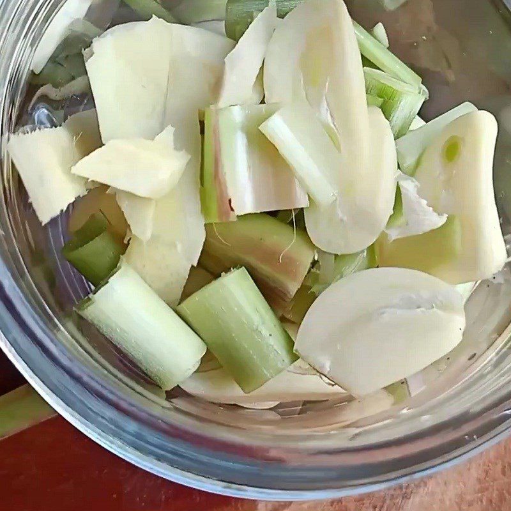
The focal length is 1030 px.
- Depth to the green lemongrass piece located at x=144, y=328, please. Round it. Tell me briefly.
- Close to 16 centimeters.
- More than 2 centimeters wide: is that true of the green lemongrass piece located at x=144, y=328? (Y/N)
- N
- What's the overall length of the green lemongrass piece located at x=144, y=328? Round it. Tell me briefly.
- It measures roughly 2 centimeters.
